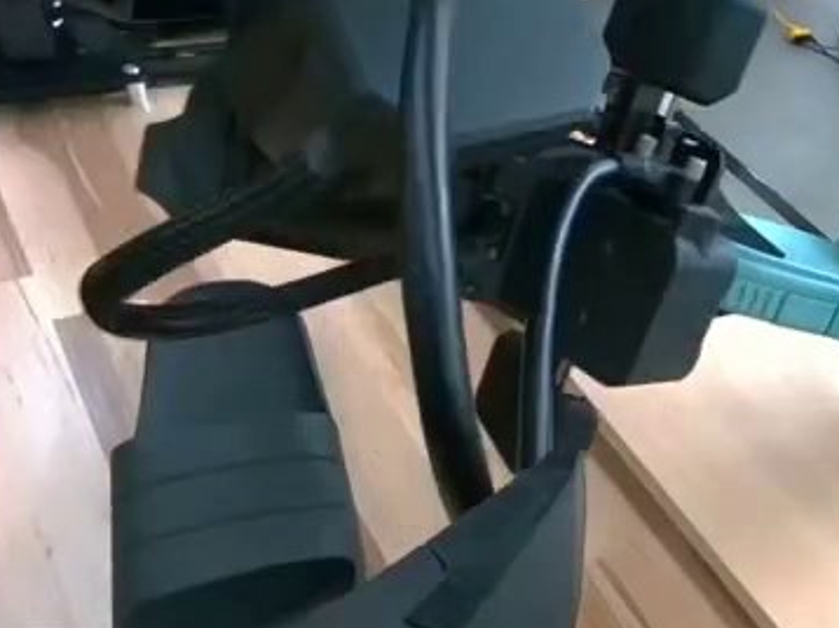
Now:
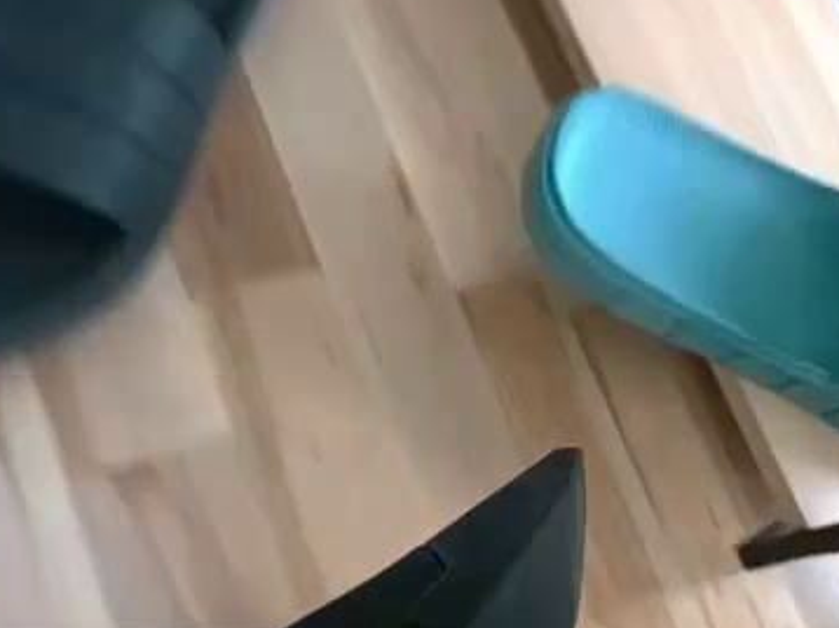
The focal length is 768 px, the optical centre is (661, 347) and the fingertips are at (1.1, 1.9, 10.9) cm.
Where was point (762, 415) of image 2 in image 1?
[771, 608]
